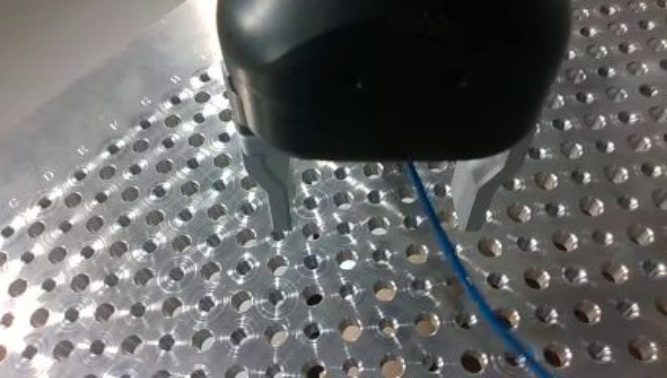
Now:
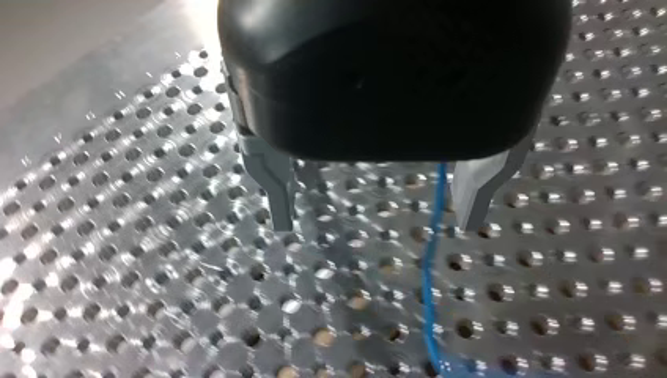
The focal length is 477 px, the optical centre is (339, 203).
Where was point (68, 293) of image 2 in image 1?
[79, 293]
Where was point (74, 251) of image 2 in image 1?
[84, 248]
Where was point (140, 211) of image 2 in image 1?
[151, 205]
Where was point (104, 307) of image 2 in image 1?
[117, 307]
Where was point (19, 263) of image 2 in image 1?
[27, 263]
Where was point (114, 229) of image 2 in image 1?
[123, 223]
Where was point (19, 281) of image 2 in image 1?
[28, 281]
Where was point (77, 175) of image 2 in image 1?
[84, 169]
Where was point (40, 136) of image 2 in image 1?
[42, 129]
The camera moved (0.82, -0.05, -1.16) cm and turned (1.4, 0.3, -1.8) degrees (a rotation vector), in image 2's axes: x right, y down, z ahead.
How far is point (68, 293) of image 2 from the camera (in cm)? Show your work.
In image 1: (79, 293)
Lens distortion: small
Without the rotation = (79, 293) rotated by (-1.4, -0.3, 1.8) degrees = (72, 297)
Disparity in x = 72 − 68 = 4 px, too small to triangulate
Estimated depth ≈ 21.2 cm
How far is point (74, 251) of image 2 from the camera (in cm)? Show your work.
In image 1: (84, 248)
Lens distortion: small
Without the rotation = (84, 248) rotated by (-1.4, -0.3, 1.8) degrees = (79, 252)
Disparity in x = 79 − 74 = 5 px, too small to triangulate
Estimated depth ≈ 22.2 cm
